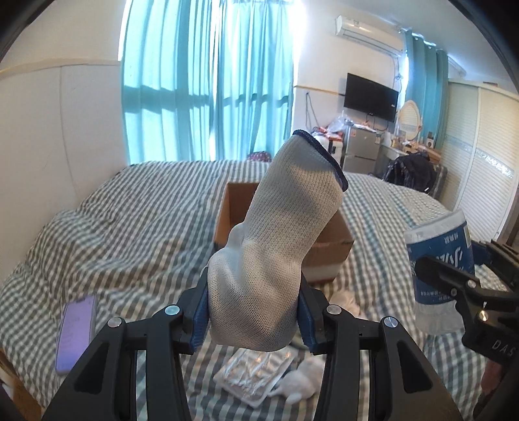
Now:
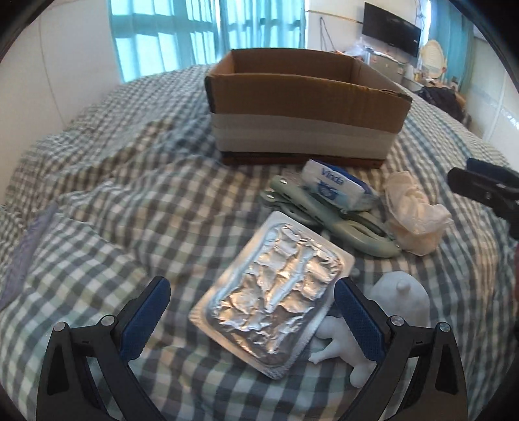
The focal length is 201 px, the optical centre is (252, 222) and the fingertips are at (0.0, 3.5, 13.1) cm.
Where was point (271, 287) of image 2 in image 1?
[252, 366]
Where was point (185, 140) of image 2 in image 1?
[196, 268]
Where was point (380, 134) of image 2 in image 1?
[330, 266]
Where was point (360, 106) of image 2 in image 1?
[313, 255]
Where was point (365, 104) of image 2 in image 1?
[317, 254]
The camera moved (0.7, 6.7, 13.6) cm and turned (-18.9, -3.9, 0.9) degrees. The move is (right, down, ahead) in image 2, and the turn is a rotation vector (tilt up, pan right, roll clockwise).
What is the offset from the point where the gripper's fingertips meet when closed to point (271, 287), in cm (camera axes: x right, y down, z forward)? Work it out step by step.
Same point in image 1: (252, 366)
Lens distortion: too large to triangulate
Depth by eye ≈ 11.5 cm
Right of the camera ≈ 1.2 cm
Down from the camera ≈ 3.9 cm
From the fingertips = (right, down, depth) - fingertips = (1.2, 3.9, 11.5) - (0.0, 3.5, 13.1) = (1.2, 0.4, -1.6) cm
Between the fingers? yes
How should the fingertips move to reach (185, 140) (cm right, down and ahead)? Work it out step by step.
Same point in image 1: (196, 268)
Lens distortion: too large to triangulate
Depth by eye ≈ 22.0 cm
Right of the camera ≈ -8.2 cm
Down from the camera ≈ -10.0 cm
From the fingertips = (right, down, depth) - fingertips = (-8.2, -10.0, 22.0) - (0.0, 3.5, 13.1) = (-8.2, -13.5, 8.9) cm
Between the fingers? no
